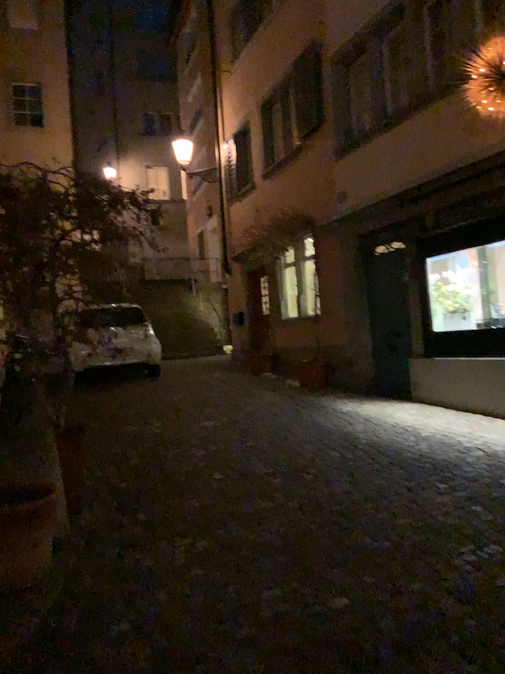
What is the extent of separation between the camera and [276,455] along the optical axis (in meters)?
4.98

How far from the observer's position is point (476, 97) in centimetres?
455

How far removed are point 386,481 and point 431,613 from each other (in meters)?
1.75

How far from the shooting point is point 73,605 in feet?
8.63

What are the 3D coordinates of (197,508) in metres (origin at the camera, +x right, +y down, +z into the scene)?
(-0.38, 1.24, 3.88)

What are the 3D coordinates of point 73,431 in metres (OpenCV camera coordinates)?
(-1.22, 0.70, 3.82)

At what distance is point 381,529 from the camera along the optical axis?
3289 millimetres

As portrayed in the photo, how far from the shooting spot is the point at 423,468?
4.31 m

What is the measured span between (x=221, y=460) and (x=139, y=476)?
0.72 m

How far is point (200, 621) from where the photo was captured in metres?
2.47

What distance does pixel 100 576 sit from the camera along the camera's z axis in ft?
9.59

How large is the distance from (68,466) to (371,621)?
2.22 metres

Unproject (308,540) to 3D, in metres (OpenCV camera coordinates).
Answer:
(0.32, 1.20, 3.21)

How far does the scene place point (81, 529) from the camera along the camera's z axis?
355 centimetres

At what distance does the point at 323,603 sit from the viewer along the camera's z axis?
2.51 meters

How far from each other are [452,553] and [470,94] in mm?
3614
